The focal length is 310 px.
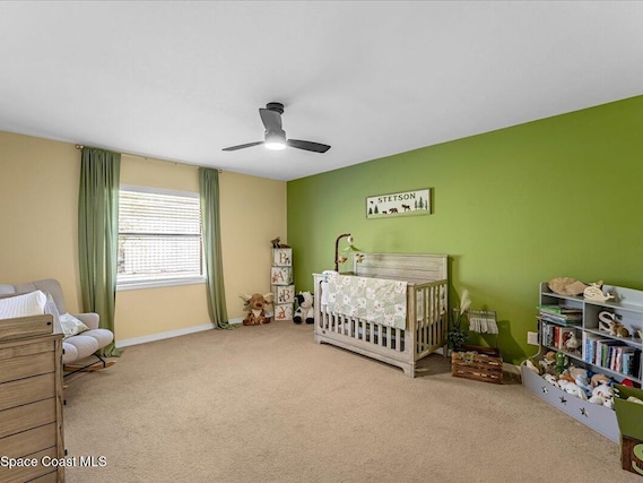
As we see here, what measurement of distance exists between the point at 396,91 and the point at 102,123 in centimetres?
273

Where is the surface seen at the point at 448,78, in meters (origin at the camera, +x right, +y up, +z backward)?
(0.89, 1.14, -2.19)

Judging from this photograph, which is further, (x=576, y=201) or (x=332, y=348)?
(x=332, y=348)

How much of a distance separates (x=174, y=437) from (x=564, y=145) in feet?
12.9

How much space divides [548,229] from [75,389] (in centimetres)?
453

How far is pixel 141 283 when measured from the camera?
4021 mm

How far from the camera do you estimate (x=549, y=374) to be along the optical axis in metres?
2.62

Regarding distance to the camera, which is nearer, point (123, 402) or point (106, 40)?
point (106, 40)

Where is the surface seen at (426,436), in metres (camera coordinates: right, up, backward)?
(0.70, -1.30, -2.08)

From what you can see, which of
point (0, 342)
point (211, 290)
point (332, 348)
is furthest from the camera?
point (211, 290)

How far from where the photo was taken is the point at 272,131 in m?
2.47

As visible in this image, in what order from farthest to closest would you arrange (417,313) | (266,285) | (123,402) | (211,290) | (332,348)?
(266,285) → (211,290) → (332,348) → (417,313) → (123,402)

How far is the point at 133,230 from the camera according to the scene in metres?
4.02

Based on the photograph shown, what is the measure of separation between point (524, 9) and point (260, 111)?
5.50 ft

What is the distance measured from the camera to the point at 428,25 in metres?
1.64

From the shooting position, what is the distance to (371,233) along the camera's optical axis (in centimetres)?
440

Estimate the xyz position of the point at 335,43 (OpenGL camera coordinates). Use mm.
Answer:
(76, 1132, -1770)

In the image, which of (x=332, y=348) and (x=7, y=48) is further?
(x=332, y=348)

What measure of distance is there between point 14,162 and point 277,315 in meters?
3.80

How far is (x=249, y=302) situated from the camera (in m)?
5.02

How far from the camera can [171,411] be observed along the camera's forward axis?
2.37 meters

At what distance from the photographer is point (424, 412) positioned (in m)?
2.37

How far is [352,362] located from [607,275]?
2.41m
